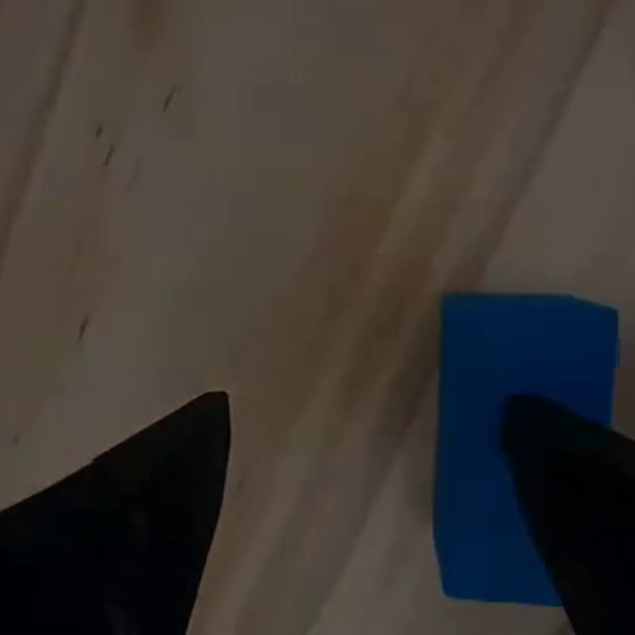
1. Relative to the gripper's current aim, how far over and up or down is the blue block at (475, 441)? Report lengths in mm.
19 millimeters right, 4 millimeters down
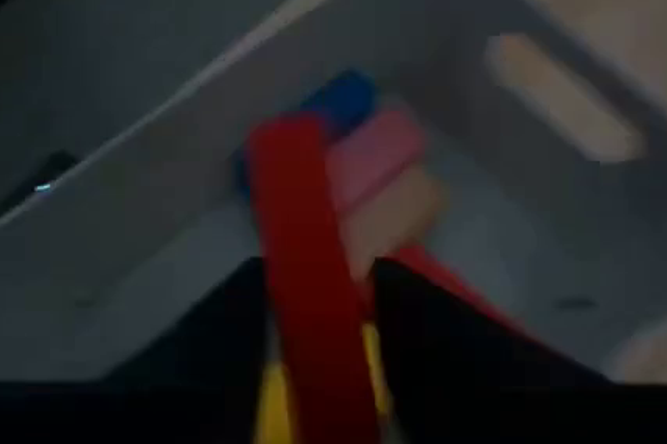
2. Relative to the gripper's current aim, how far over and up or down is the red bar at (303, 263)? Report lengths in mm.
5 millimeters left, 12 millimeters up
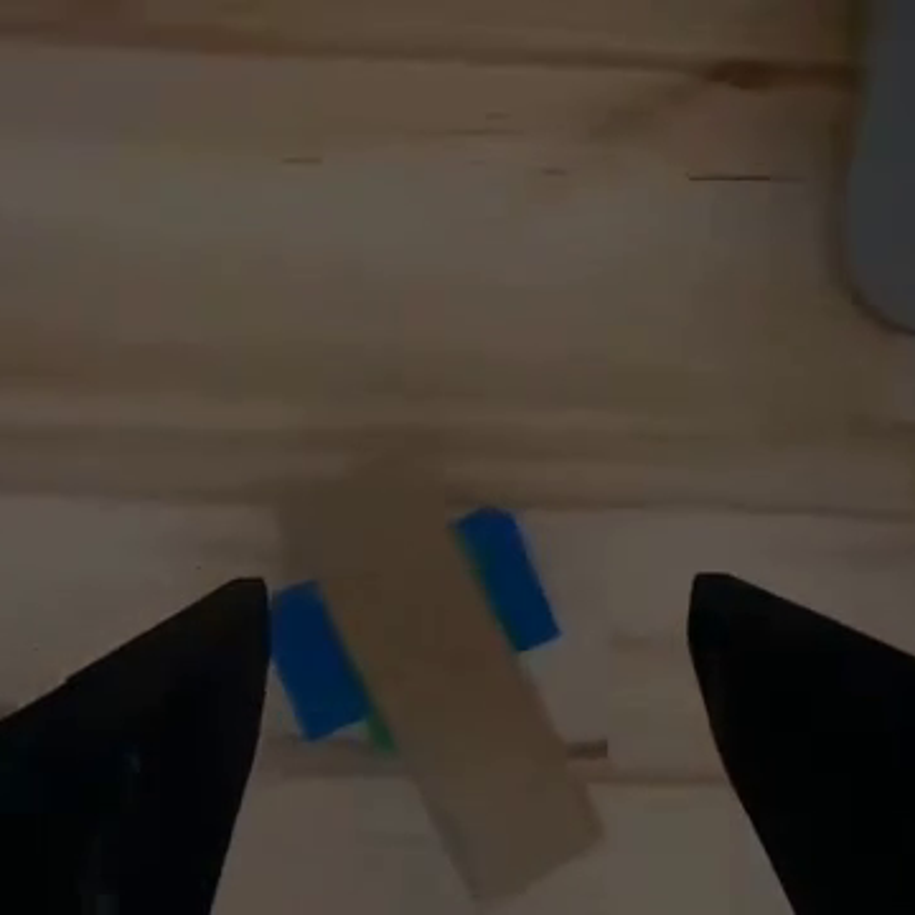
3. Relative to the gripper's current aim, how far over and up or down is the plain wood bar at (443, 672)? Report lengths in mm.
4 millimeters left, 26 millimeters down
